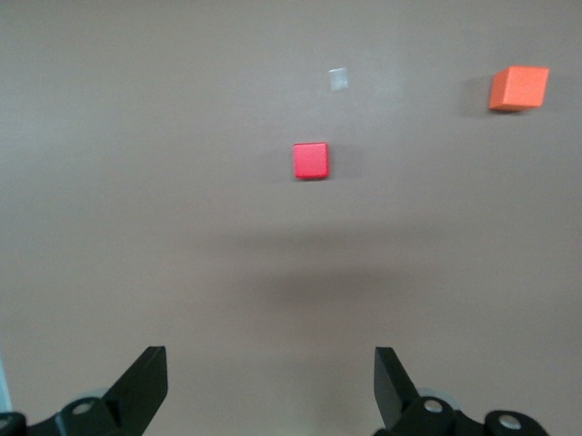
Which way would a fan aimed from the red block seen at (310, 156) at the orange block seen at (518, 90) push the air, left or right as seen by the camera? right
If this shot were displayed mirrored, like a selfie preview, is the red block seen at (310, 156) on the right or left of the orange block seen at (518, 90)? right
